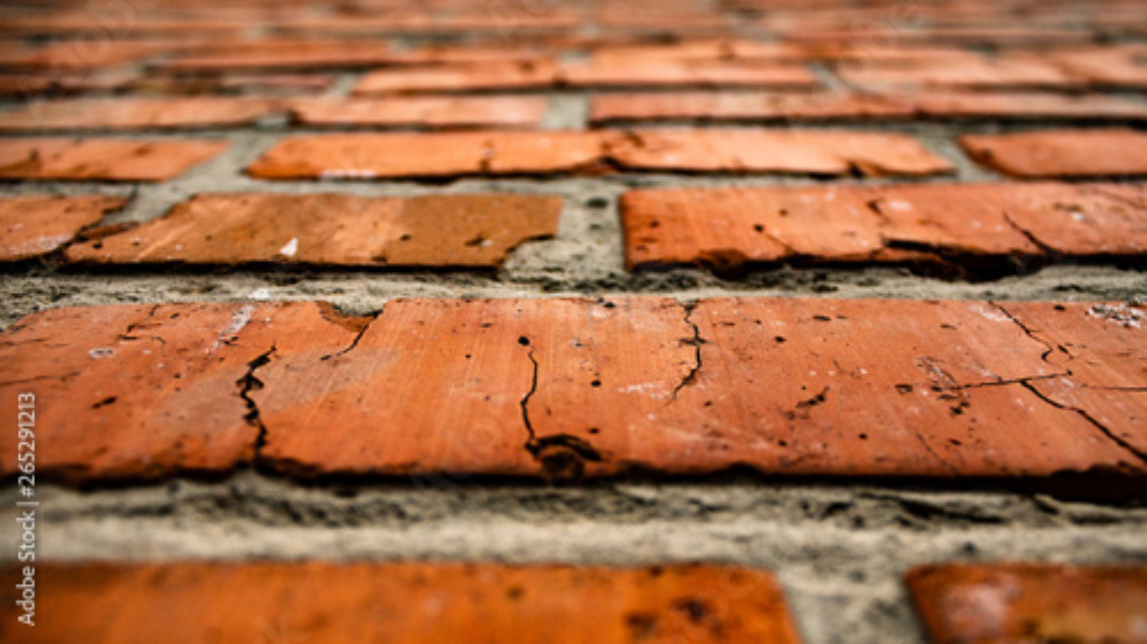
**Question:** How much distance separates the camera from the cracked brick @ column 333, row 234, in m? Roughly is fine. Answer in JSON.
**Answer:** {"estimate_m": 0.23}

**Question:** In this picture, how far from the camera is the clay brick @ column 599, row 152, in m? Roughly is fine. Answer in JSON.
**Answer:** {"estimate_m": 0.27}

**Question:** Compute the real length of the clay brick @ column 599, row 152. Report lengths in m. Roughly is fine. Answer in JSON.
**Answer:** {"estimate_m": 0.23}

